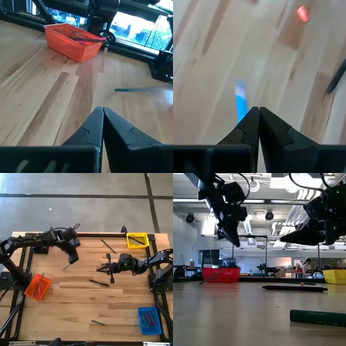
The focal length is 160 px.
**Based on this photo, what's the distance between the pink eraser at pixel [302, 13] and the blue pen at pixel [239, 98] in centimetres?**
18.3

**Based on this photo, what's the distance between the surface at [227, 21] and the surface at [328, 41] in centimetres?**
17.9

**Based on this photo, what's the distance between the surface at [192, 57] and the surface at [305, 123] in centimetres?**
20.4

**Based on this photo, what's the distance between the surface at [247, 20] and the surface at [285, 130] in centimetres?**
22.6

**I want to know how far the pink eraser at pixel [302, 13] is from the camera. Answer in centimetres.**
27.7

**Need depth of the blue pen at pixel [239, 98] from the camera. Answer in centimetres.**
23.4

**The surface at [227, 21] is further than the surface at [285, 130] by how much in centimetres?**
17.5

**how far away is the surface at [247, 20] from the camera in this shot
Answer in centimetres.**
25.5

